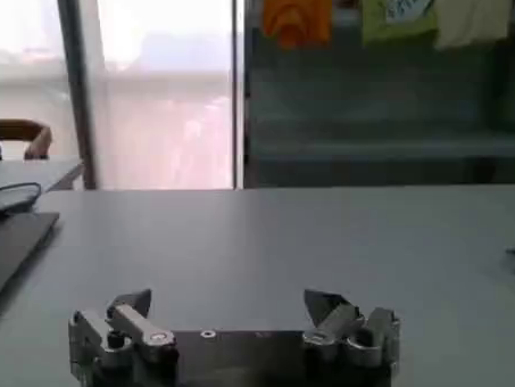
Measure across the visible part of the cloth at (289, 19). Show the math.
True span ~ 17.8 cm
Edges: (263, 19), (331, 19)
Apparent span = 331 - 263 = 68 px
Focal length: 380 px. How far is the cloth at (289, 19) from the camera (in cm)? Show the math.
Depth = focal length * true span / apparent span = 380 * 17.8 / 68 = 99.5 cm
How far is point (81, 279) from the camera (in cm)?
35.8
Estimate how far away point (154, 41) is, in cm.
156.6
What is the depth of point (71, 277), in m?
0.36
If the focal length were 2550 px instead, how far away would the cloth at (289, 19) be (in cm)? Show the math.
Depth = focal length * true span / apparent span = 2550 * 17.8 / 68 = 667.5 cm
